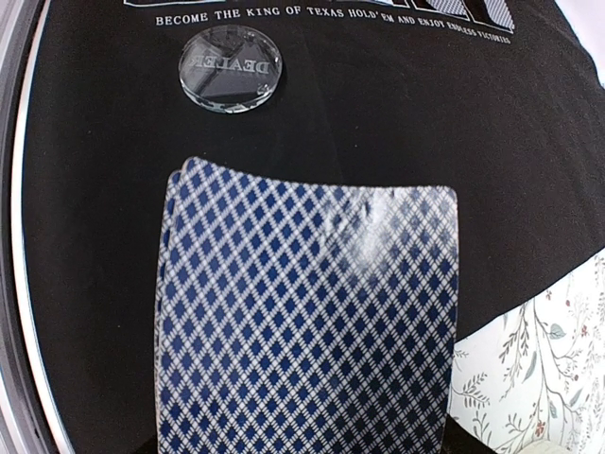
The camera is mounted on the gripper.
Input: Distance from camera to the spot at [339, 41] minus distance to the spot at [85, 385]: what is it?
Output: 8.5 centimeters.
Input: please estimate depth for the spot at [53, 29]
Output: 12.6 centimeters.
Input: Using depth, how far is the spot at [194, 97] from the spot at [339, 41]?
Output: 10.7 centimeters.
